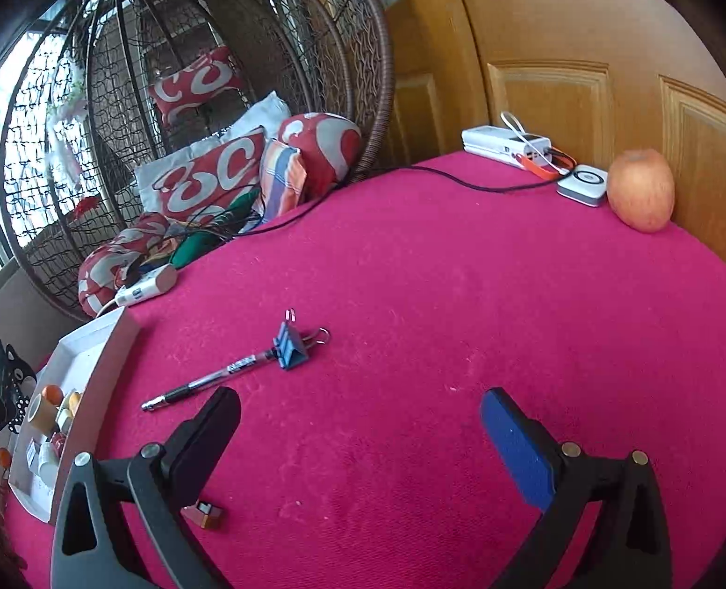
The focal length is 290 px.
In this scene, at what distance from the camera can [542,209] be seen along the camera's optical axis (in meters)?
0.255

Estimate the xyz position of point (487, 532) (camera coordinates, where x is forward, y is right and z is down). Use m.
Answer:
(0.087, 0.057, 0.106)

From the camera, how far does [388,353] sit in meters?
0.183

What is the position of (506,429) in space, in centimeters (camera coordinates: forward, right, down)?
(8.3, 5.0, 4.6)

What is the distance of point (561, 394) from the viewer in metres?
0.124

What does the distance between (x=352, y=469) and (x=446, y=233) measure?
220 millimetres

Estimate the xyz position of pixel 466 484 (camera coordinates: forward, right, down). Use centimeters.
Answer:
(10.9, 5.0, 9.0)

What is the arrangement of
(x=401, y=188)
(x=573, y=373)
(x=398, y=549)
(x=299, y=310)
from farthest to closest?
(x=401, y=188)
(x=299, y=310)
(x=573, y=373)
(x=398, y=549)

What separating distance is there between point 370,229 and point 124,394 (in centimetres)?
33.6

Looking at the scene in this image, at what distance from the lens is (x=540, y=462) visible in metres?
0.059

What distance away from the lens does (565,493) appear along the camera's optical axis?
1.73 inches

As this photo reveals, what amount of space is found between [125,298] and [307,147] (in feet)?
1.252

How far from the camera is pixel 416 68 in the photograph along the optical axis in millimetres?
486

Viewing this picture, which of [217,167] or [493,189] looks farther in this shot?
[217,167]

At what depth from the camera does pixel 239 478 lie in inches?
5.40

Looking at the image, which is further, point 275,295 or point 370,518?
point 275,295

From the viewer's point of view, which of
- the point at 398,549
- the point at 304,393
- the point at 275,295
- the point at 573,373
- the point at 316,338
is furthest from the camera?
the point at 275,295

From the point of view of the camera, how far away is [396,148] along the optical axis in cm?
76.0

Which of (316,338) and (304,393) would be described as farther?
(316,338)

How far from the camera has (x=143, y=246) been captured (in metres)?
0.533

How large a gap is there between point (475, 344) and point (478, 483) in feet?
0.281

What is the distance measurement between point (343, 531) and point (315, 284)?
20.5 cm

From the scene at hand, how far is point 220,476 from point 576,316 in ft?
0.838
